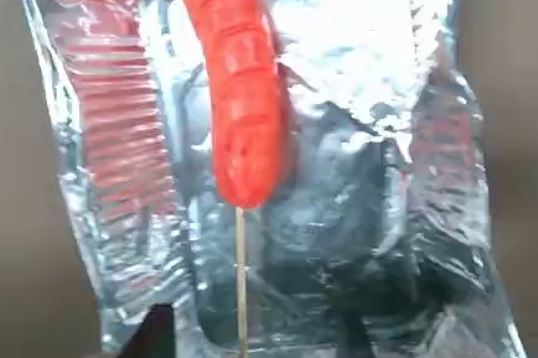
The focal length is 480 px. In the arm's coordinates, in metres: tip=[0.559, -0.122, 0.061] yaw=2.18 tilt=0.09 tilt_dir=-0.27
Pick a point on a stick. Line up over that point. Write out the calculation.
Stick: at (241, 300)
Going straight down, the gripper lands at: (276, 257)
Offset right in the image ≈ -0.016 m
Offset up in the image ≈ -0.022 m
Image right, in the arm's axes = (cos(yaw), sin(yaw)) = (cos(2.18), sin(2.18)) = (-0.572, 0.820)
Image up, in the arm's axes = (-sin(yaw), cos(yaw)) = (-0.820, -0.572)
Move = offset right * image right + offset up * image up = -0.016 * (-0.572, 0.820) + (-0.022) * (-0.820, -0.572) = (0.027, -0.001) m
Target = tip + move = (0.559, -0.122) + (0.027, -0.001) = (0.586, -0.123) m
Length of the move = sqrt(0.027^2 + (-0.001)^2) = 0.027 m
Lined up already (within 0.02 m)? 0.027 >= 0.02, so no
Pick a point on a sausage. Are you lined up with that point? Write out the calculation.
Sausage: at (244, 103)
Going straight down, the gripper lands at: (276, 257)
Offset right in the image ≈ -0.011 m
Offset up in the image ≈ 0.068 m
Image right, in the arm's axes = (cos(yaw), sin(yaw)) = (cos(2.18), sin(2.18)) = (-0.572, 0.820)
Image up, in the arm's axes = (-sin(yaw), cos(yaw)) = (-0.820, -0.572)
Move = offset right * image right + offset up * image up = -0.011 * (-0.572, 0.820) + 0.068 * (-0.820, -0.572) = (-0.049, -0.048) m
Target = tip + move = (0.559, -0.122) + (-0.049, -0.048) = (0.510, -0.170) m
Length of the move = sqrt((-0.049)^2 + (-0.048)^2) = 0.069 m
Lined up (within 0.02 m)? 0.069 >= 0.02, so no
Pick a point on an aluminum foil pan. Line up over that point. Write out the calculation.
Aluminum foil pan: at (441, 214)
Going straight down, the gripper lands at: (276, 257)
Offset right in the image ≈ 0.064 m
Offset up in the image ≈ 0.030 m
Image right, in the arm's axes = (cos(yaw), sin(yaw)) = (cos(2.18), sin(2.18)) = (-0.572, 0.820)
Image up, in the arm's axes = (-sin(yaw), cos(yaw)) = (-0.820, -0.572)
Move = offset right * image right + offset up * image up = 0.064 * (-0.572, 0.820) + 0.030 * (-0.820, -0.572) = (-0.061, 0.035) m
Target = tip + move = (0.559, -0.122) + (-0.061, 0.035) = (0.498, -0.087) m
Length of the move = sqrt((-0.061)^2 + 0.035^2) = 0.070 m
Lined up already (within 0.02 m)? 0.070 >= 0.02, so no
